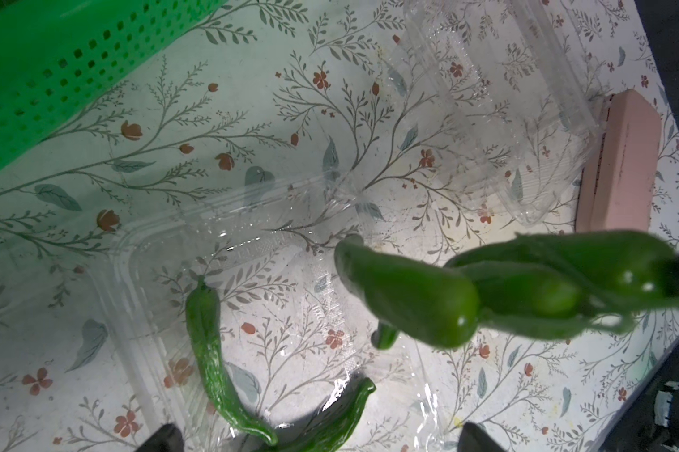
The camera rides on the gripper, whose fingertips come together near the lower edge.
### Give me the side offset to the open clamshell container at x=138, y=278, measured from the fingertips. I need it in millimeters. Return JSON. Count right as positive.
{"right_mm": -105}

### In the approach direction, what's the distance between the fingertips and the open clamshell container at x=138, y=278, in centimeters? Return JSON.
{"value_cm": 9.4}

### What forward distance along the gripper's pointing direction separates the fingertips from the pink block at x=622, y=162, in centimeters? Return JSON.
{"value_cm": 25.1}

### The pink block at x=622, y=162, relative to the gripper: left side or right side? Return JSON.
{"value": "right"}

